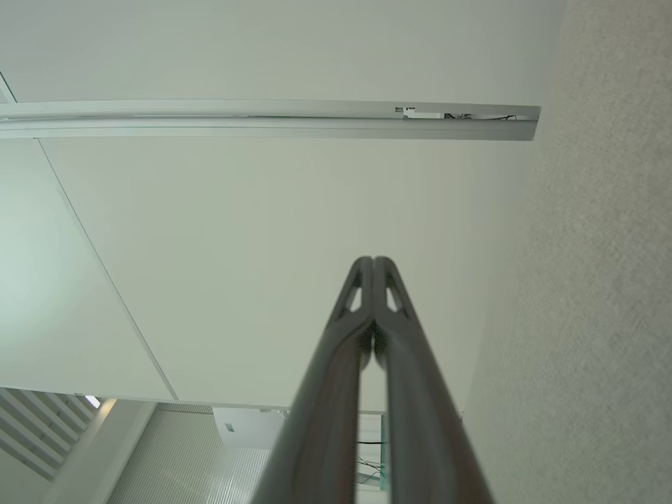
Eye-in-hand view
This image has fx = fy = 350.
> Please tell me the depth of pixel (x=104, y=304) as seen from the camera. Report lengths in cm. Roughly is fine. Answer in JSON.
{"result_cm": 114}
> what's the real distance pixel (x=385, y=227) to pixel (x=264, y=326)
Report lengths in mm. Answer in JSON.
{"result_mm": 510}
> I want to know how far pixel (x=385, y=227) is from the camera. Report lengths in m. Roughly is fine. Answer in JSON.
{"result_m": 0.77}
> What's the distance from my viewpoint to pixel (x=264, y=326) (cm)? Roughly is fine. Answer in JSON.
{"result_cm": 105}
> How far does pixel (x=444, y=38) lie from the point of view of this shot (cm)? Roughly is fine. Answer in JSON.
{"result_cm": 54}
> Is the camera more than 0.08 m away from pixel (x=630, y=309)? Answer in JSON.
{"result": true}
